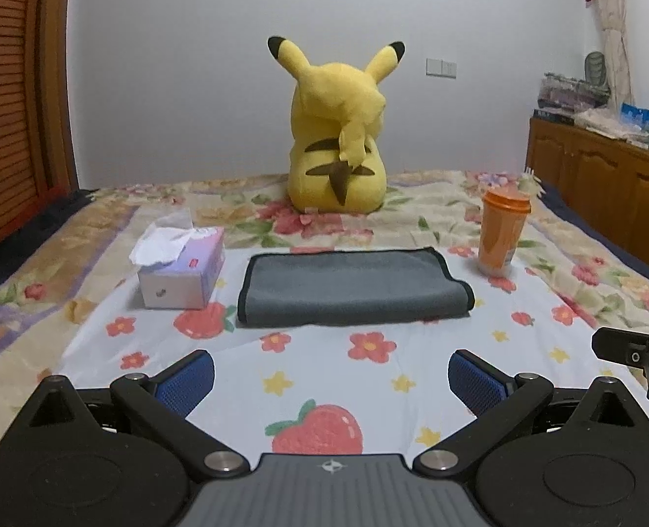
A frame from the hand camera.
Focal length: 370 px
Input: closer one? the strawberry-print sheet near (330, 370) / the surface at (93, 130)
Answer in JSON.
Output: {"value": "strawberry-print sheet near (330, 370)"}
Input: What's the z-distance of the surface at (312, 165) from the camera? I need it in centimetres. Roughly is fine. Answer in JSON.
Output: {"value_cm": 79}
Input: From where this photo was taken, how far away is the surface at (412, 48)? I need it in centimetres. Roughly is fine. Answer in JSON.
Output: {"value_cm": 155}
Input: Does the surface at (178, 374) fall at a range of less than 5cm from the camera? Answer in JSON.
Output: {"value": false}
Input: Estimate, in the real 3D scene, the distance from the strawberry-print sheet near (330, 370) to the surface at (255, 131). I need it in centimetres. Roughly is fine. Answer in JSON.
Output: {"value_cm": 156}
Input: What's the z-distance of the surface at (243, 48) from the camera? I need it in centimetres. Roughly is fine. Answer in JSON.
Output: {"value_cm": 149}
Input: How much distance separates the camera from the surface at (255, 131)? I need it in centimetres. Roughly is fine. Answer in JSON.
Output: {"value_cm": 169}
